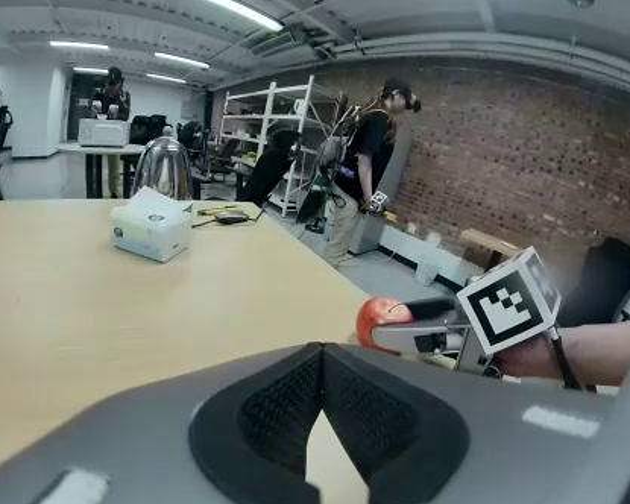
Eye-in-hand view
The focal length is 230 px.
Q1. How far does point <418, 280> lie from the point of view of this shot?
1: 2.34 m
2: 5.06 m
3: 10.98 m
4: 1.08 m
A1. 1

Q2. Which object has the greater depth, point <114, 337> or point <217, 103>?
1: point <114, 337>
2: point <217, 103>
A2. 2

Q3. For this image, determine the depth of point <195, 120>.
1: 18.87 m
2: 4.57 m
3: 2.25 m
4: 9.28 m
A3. 2

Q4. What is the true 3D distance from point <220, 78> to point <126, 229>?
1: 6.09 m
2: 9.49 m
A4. 1

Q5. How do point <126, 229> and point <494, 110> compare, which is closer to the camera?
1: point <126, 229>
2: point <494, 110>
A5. 1

